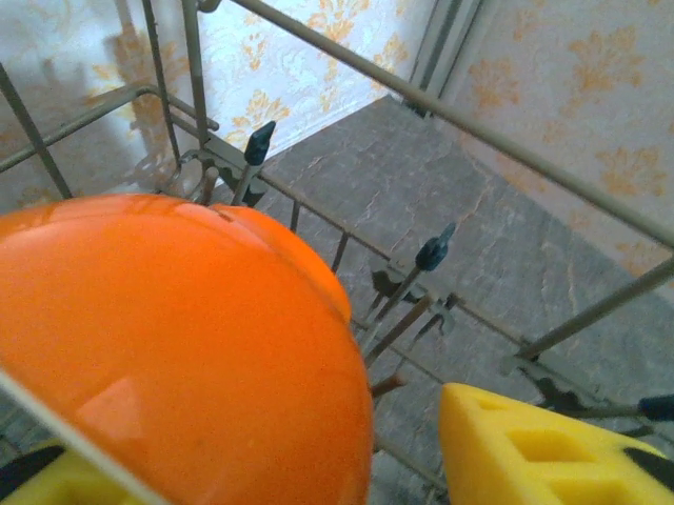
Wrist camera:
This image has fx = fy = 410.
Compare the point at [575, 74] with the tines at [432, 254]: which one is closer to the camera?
the tines at [432, 254]
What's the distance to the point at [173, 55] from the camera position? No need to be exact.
approx. 8 inches
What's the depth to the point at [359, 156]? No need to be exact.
approx. 14 inches
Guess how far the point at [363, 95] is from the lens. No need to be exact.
approx. 15 inches
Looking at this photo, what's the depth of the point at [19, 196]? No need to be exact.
approx. 8 inches
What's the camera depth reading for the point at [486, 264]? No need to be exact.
approx. 12 inches
